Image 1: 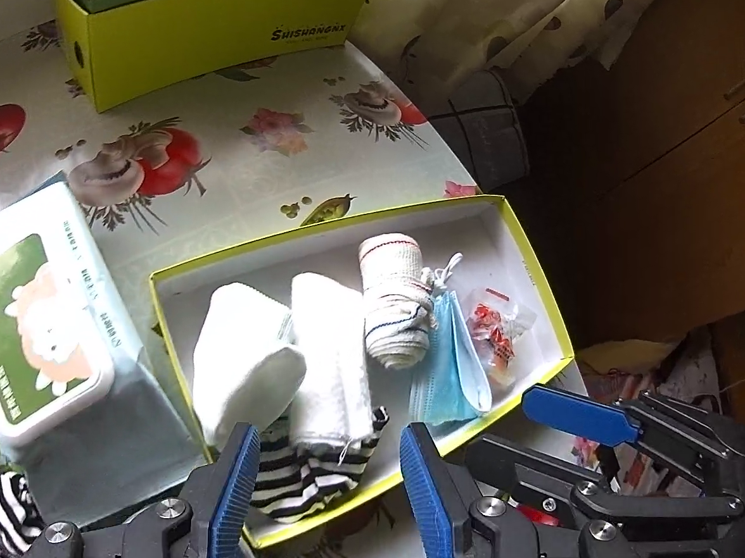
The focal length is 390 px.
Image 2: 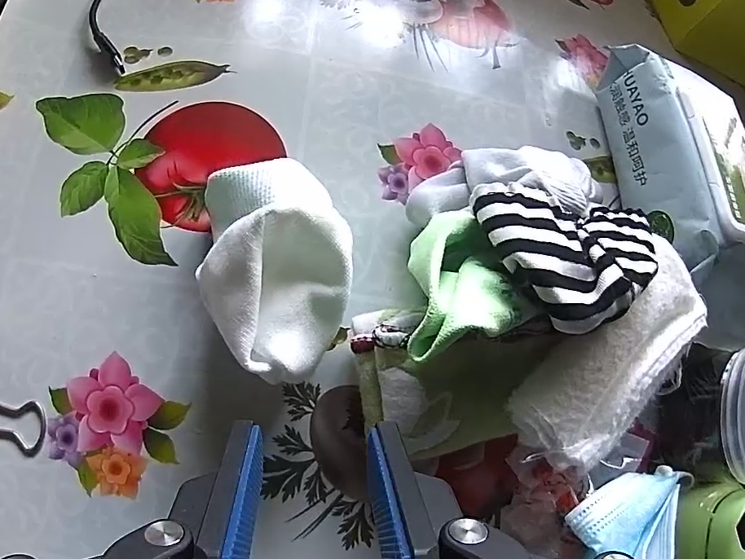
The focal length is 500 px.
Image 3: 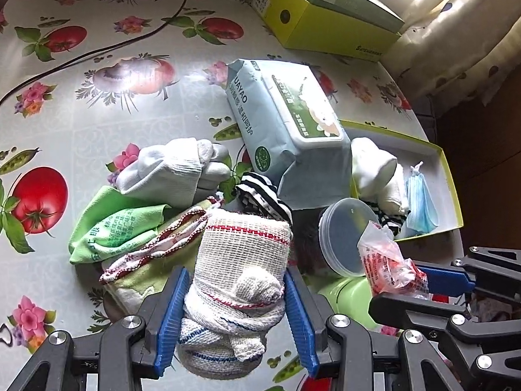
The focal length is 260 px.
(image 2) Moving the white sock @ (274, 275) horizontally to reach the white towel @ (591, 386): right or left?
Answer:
right
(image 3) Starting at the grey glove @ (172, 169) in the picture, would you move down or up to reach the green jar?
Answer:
down
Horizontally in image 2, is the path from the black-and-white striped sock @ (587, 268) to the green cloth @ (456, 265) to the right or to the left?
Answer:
left
